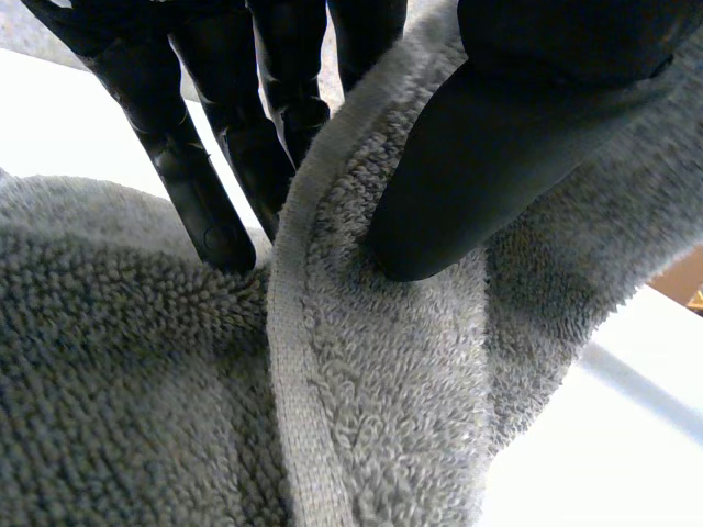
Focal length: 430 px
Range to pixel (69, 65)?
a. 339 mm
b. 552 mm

b.

